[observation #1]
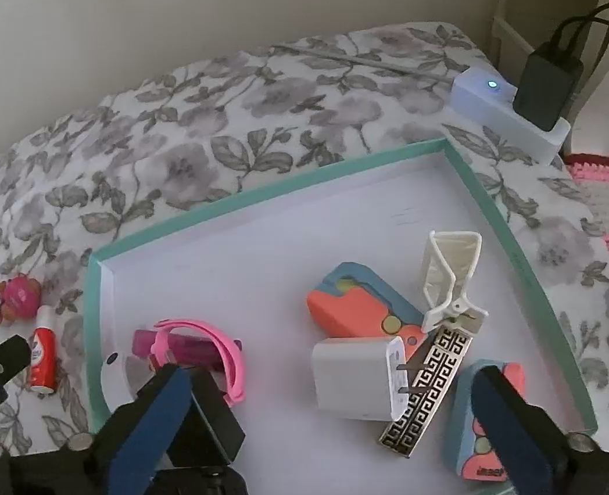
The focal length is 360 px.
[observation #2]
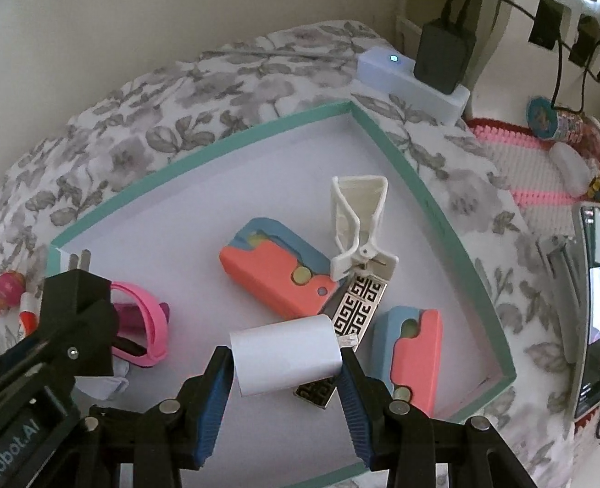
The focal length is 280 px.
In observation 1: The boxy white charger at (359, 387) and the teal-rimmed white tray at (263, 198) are 0.15 meters apart.
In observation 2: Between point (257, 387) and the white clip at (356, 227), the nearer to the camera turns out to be point (257, 387).
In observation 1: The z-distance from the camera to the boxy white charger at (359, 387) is 0.16 meters.
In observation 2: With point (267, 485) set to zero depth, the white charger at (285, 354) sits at -0.03 meters.
